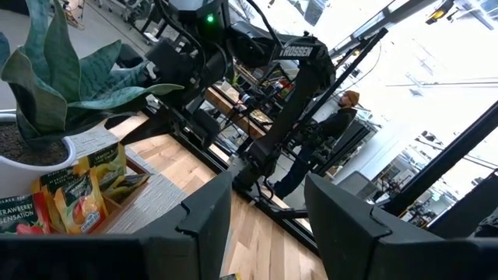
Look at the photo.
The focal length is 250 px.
As pictured, are the gripper fingers to the left or the right of the red strawberry packet seen at column 25, row 220?

right

In the photo, do the fingertips sit to the right or to the left of the yellow packet seen at column 80, row 204?

right

The gripper should steer clear of the yellow packet seen at column 80, row 204. Does that mean moving down or up in the image?

up

So the gripper's too far from the red strawberry packet seen at column 25, row 220 — which way should it move in the image, up or down?

down

Hey, if I nudge the gripper 9 centimeters forward, are the fingertips going to end up past the yellow packet seen at column 80, row 204?

nope

Would 20 centimeters of travel straight ahead put the fingertips further forward than the red strawberry packet seen at column 25, row 220?

yep

